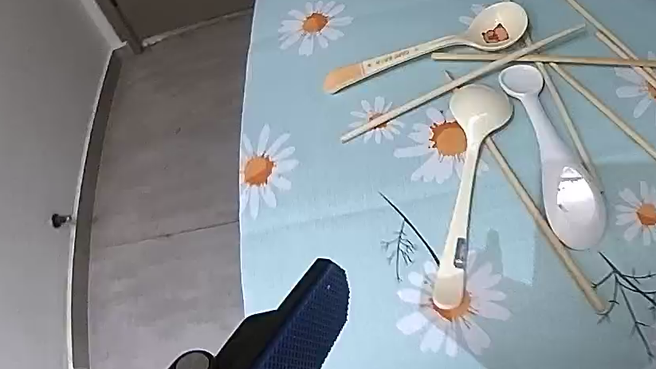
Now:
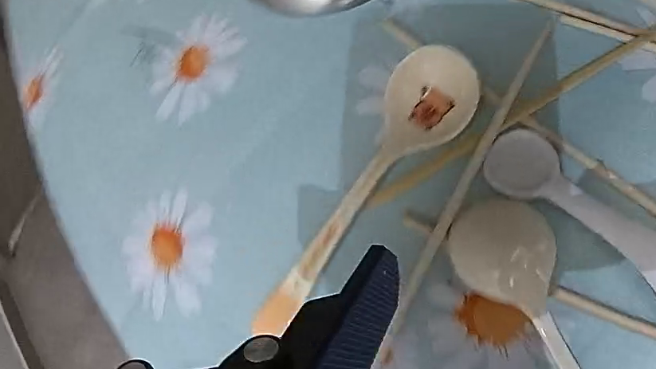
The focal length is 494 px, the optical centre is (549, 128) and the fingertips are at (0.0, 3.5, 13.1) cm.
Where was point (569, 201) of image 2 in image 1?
[531, 108]
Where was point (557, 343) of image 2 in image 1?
[469, 170]
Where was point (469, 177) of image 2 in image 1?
[487, 69]
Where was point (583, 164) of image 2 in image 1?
[554, 100]
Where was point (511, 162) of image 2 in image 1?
[514, 75]
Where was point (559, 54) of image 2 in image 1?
[579, 45]
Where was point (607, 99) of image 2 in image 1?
[593, 80]
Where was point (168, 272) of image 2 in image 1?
[305, 33]
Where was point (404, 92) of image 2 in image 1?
[486, 20]
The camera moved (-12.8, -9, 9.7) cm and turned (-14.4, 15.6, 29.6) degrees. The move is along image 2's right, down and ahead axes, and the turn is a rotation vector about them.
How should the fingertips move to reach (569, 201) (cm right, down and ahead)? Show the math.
Match in image 1: (531, 108)
Lens distortion: small
Corrected for the turn = (531, 108) rotated by (14.4, -15.6, -29.6) degrees = (351, 30)
Shift in x = 351 − 569 = -218 px
Pixels from centre = 351 − 549 = -198 px
Depth = (focal length × move right − pixels from centre × move ahead) / shift = (494 × (-12.8) − (-198) × 9.7) / (-218) = (-6323.2 − (-1920.6)) / (-218) = -4402.6 / (-218) = 20.2 cm
Right of the camera = (x − centre x) × depth / focal length = (569 − 549) × 20.2 / 494 = 0.8 cm
Down from the camera = (y − centre y) × depth / focal length = (201 − 128) × 20.2 / 494 = 3.0 cm
From the fingertips = (right, down, depth) − fingertips = (0.8, 3.0, 20.2) − (0.0, 3.5, 13.1) = (0.8, -0.5, 7.1) cm
Would closing now pinch that exact spot? no
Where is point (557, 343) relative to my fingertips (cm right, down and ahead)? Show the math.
Match in image 1: (469, 170)
Lens distortion: large, but it mostly cancels out here
Corrected for the turn = (469, 170) rotated by (14.4, -15.6, -29.6) degrees = (329, 122)
Shift in x = 329 − 557 = -228 px
Pixels from centre = 329 − 549 = -220 px
Depth = (focal length × move right − pixels from centre × move ahead) / shift = (494 × (-12.8) − (-220) × 9.7) / (-228) = (-6323.2 − (-2134)) / (-228) = -4189.2 / (-228) = 18.4 cm
Right of the camera ≈ 0.3 cm
Down from the camera ≈ 8.6 cm
From the fingertips = (right, down, depth) − fingertips = (0.3, 8.6, 18.4) − (0.0, 3.5, 13.1) = (0.3, 5.1, 5.3) cm
Would closing now pinch that exact spot? no
